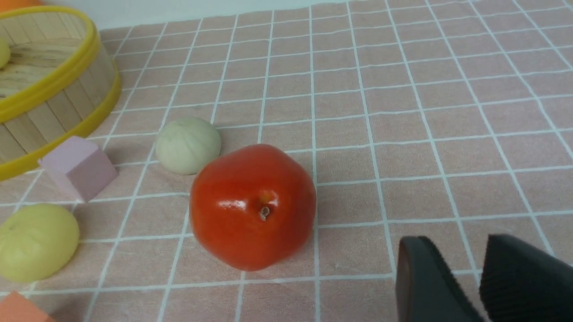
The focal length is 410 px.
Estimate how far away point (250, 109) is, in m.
0.396
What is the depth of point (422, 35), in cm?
44.6
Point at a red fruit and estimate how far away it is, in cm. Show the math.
Position in the image: (253, 193)
Edges: (193, 232), (313, 184)
Apparent size = √((313 − 193)² + (232 − 184)²) = 129 px
Real size ≈ 7.8 cm
Distance = focal length × real size ÷ apparent size = 410 × 7.8 ÷ 129 = 24.8 cm
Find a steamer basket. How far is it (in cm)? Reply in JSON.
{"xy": [60, 82], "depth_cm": 36.1}
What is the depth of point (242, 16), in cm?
53.8
